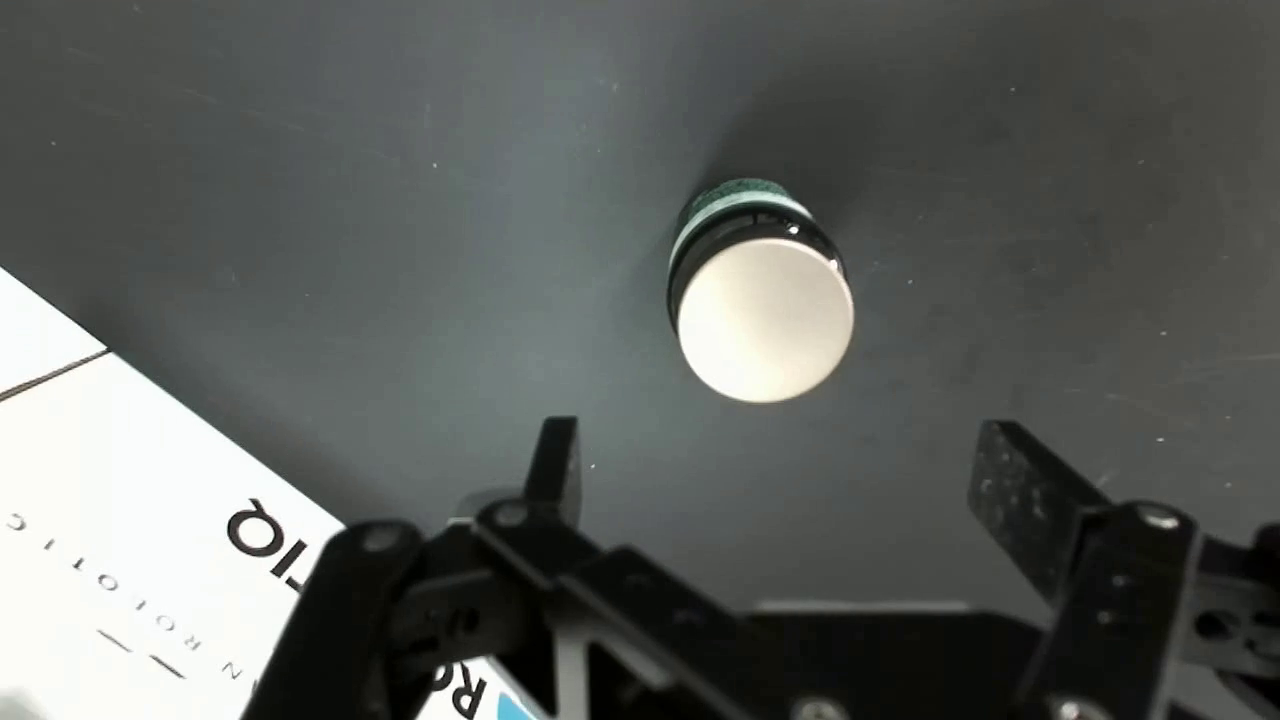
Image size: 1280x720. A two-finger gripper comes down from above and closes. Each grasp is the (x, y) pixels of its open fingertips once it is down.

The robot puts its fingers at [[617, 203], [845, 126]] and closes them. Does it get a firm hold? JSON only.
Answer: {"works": false, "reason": "misses"}

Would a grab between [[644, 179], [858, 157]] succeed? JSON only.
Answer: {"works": false, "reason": "slips"}

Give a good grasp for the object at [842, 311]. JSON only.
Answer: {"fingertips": [[650, 319], [871, 263]]}

